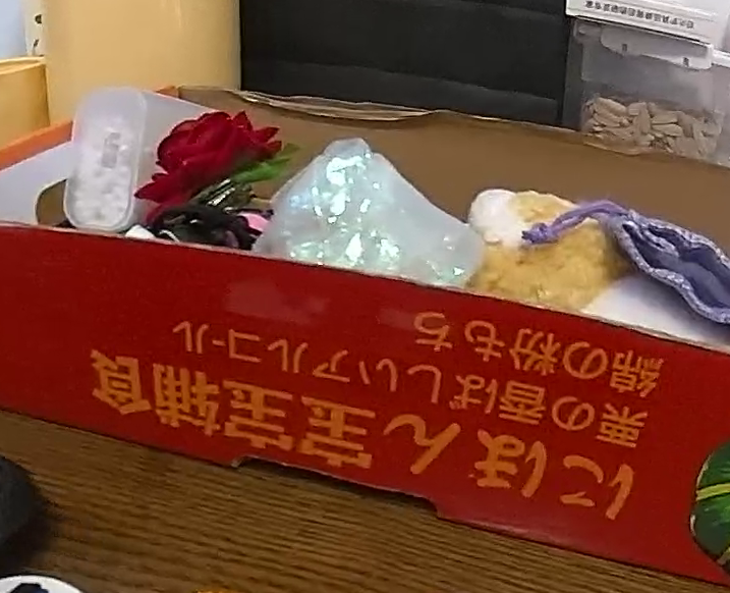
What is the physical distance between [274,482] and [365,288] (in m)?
0.071

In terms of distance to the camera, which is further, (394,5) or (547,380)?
(394,5)

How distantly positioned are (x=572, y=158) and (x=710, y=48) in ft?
0.578

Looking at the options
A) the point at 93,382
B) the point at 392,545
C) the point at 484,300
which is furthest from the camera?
the point at 93,382

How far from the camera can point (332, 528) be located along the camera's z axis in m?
0.198

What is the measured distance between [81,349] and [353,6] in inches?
16.70

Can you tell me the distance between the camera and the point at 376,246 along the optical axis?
18.6 centimetres

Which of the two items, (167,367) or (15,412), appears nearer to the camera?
(167,367)

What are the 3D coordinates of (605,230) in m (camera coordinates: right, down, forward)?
(0.071, -0.021, 0.216)

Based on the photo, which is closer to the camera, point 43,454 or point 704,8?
point 43,454

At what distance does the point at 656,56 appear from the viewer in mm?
468

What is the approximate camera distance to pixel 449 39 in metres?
0.537

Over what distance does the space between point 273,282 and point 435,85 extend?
1.340 ft

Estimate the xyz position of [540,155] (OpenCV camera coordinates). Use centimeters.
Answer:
(9.0, -7.3, 37.7)

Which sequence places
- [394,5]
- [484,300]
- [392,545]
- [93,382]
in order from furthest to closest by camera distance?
[394,5] → [93,382] → [392,545] → [484,300]

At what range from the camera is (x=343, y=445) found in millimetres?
199

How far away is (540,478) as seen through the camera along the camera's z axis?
0.614 feet

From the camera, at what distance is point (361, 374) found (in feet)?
0.614

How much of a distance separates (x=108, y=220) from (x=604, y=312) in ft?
0.669

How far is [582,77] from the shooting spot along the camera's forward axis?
1.686 feet

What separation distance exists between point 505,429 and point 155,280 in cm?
9.6

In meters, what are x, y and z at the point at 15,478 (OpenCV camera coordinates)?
(-0.087, 0.044, 0.172)

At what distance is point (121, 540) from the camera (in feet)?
0.609
